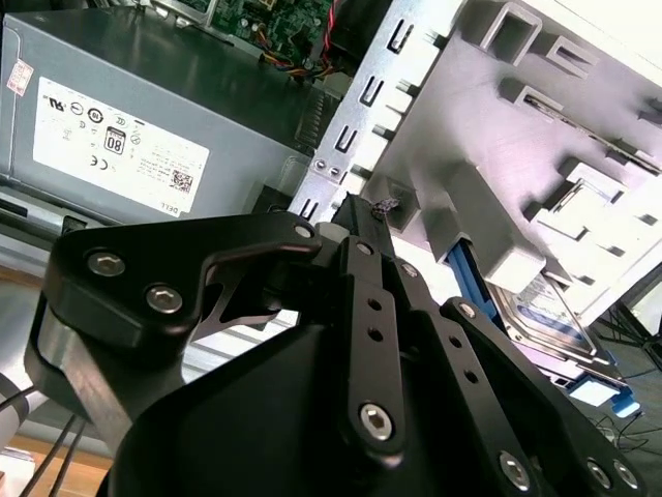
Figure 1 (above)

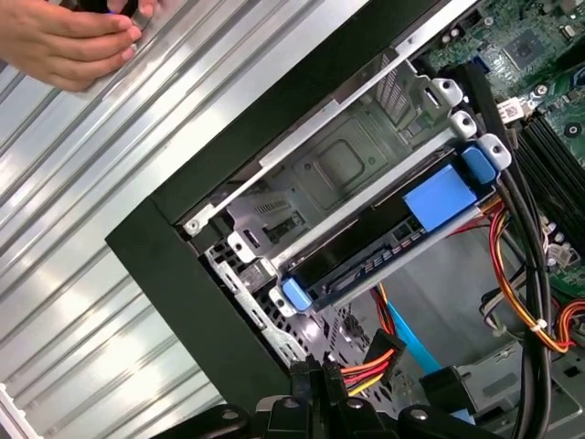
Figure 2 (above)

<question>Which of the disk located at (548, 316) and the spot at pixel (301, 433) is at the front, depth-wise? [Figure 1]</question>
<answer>spot at pixel (301, 433)</answer>
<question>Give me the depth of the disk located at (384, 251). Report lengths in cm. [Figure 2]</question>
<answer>17.8</answer>
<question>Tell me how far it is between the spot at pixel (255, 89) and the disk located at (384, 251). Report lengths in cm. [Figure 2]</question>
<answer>22.1</answer>
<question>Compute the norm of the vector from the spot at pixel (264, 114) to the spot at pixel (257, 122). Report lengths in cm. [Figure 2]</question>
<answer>0.5</answer>
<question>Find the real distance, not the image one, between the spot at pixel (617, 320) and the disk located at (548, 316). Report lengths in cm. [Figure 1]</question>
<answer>120.0</answer>
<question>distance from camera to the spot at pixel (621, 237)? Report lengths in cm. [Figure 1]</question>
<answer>39.2</answer>
